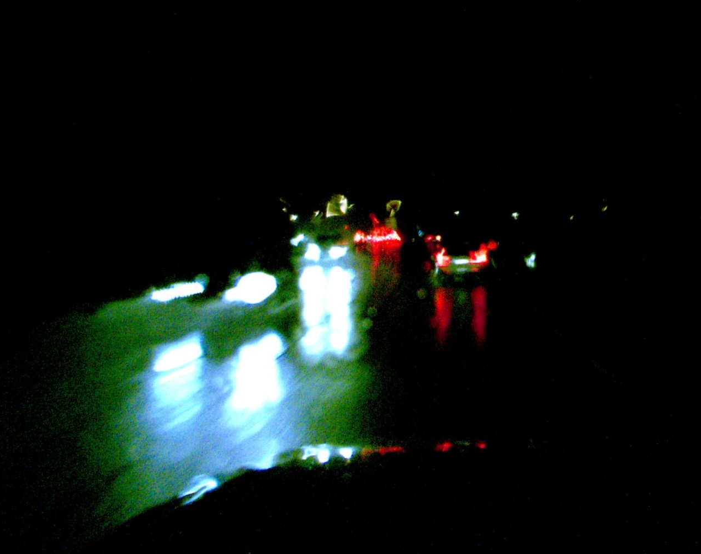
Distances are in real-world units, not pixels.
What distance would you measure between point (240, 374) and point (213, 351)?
5.06 m

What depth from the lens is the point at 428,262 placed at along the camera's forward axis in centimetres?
1796

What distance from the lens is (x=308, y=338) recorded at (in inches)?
352

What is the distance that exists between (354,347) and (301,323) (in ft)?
8.34

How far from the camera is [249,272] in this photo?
11.8 meters

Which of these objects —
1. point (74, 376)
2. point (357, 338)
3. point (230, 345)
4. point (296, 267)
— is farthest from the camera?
point (296, 267)

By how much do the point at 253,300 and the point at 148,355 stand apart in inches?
139

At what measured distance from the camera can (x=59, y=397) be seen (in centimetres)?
650

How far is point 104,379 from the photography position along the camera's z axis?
7044 mm

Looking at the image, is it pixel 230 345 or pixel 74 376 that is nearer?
pixel 74 376

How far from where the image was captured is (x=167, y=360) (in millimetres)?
7736

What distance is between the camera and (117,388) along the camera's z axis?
21.4 ft

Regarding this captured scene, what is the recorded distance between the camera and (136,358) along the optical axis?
8.08m

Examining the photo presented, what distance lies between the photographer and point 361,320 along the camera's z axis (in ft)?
35.5

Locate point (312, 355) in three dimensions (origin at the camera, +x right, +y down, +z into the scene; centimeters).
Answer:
(-48, 103, 750)

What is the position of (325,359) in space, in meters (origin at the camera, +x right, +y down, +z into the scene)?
(-0.29, 1.04, 7.15)

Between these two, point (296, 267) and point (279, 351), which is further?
point (296, 267)

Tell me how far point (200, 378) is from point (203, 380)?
147 millimetres

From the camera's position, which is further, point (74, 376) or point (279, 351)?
point (279, 351)

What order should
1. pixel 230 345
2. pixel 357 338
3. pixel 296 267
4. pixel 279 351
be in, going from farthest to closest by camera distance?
1. pixel 296 267
2. pixel 230 345
3. pixel 357 338
4. pixel 279 351

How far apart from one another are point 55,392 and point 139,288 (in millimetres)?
12325

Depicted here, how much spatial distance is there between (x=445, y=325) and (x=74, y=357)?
37.7 ft

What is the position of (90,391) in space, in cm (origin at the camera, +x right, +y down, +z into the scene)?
(-270, 118, 657)
